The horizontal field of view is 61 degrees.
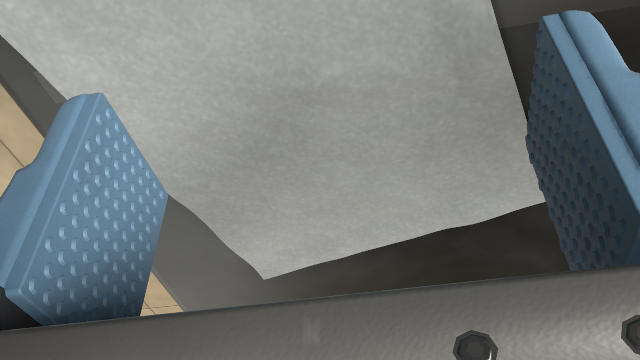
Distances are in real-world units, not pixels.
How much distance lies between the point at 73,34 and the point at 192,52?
42 mm

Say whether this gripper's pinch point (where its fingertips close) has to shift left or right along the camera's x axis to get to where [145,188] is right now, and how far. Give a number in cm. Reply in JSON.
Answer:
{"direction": "left", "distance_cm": 4.5}

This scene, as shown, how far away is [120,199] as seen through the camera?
0.124 metres

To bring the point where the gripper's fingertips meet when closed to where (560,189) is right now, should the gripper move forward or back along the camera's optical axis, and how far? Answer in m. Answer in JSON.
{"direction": "back", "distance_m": 0.019}

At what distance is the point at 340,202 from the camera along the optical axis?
26.6 centimetres

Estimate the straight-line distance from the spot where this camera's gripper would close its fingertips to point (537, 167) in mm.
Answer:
50

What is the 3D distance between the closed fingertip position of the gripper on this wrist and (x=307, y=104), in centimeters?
9.0

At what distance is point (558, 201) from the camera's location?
0.375ft

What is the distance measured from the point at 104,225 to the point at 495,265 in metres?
0.250

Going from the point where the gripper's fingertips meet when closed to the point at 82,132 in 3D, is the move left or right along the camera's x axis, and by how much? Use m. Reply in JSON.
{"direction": "left", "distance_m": 0.051}

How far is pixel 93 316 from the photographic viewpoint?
0.108m

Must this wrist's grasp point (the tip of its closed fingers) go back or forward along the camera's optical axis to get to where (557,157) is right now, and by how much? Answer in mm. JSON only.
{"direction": "back", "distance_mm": 20}

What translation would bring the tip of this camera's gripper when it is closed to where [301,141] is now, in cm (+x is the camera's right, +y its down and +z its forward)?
(-0.9, -0.2, 10.5)

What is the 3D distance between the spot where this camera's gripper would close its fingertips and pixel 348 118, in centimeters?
9.6

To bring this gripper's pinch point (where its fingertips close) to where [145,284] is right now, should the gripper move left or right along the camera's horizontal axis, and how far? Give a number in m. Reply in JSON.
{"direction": "left", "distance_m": 0.043}

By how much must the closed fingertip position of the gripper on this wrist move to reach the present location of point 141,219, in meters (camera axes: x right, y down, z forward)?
(-0.045, 0.024, 0.002)

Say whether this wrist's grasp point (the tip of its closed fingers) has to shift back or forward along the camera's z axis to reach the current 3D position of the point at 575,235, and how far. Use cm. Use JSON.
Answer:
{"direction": "back", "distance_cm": 2.7}

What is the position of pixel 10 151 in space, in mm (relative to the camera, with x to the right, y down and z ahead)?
(-768, -71, 1355)

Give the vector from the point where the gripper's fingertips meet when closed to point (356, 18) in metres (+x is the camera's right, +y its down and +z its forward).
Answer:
(0.012, -0.042, 0.060)

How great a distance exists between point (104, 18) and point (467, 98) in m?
0.139
